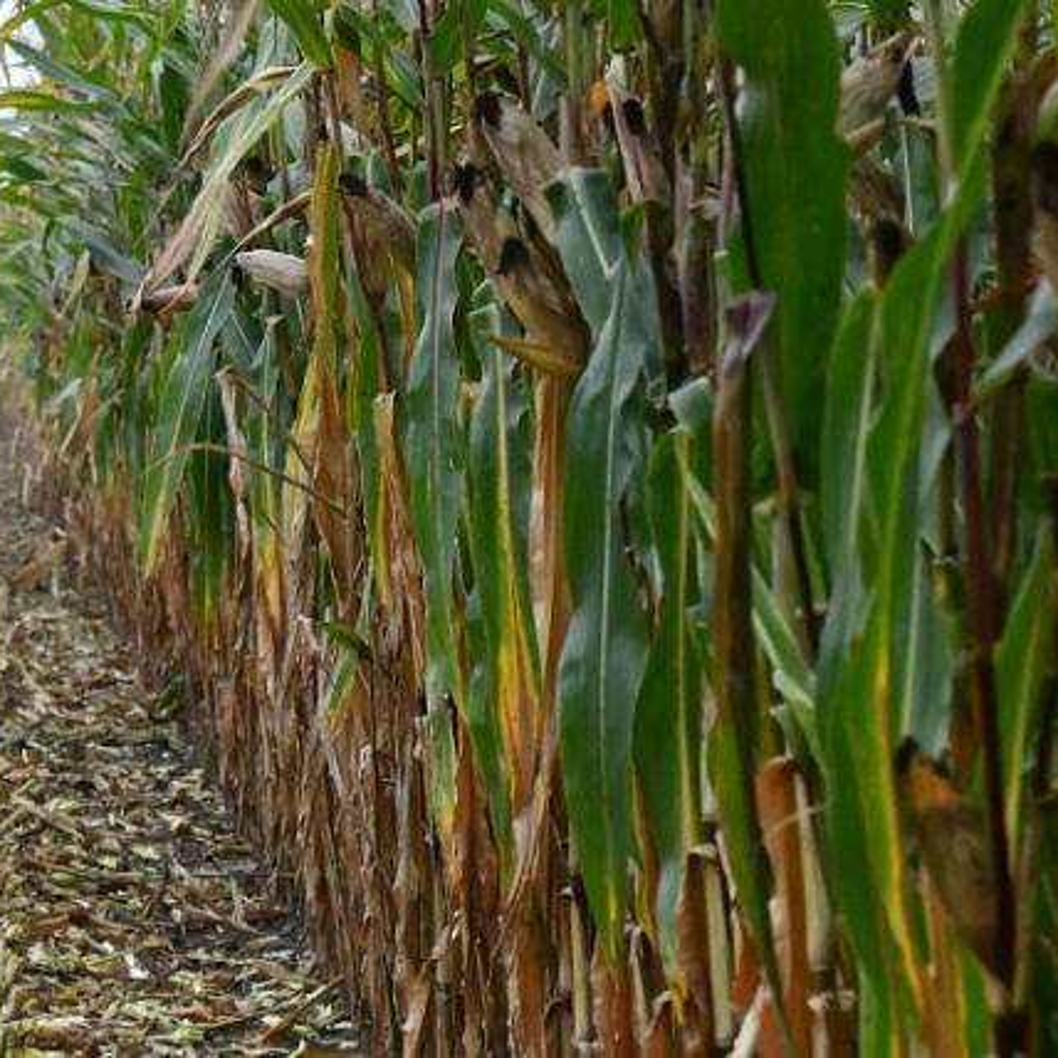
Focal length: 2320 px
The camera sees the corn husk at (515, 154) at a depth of 2.725 m.
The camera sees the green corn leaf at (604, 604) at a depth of 2.572 m.
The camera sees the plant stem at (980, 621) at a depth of 2.083 m.
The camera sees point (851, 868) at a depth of 2.214 m.
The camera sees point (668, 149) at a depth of 2.525 m.
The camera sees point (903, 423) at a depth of 2.032 m.
